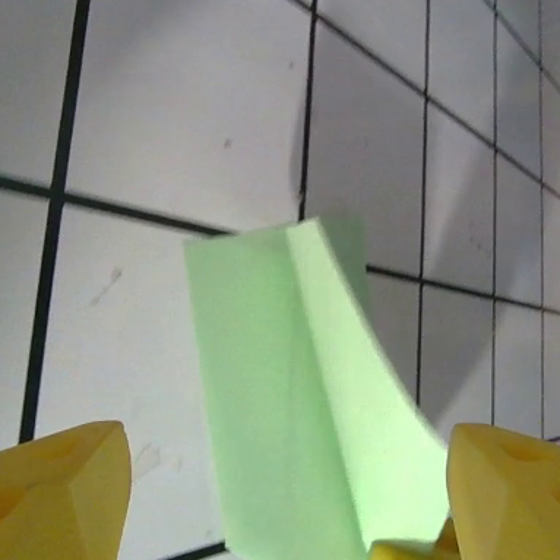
Any paper in view?
yes

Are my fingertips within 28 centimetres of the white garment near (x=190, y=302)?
white garment not found

